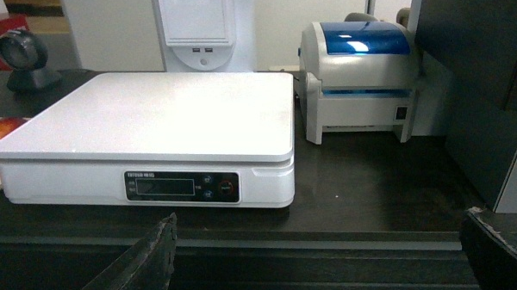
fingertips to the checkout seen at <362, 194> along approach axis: 12 in
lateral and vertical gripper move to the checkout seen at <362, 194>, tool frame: right 4 in, down 9 in
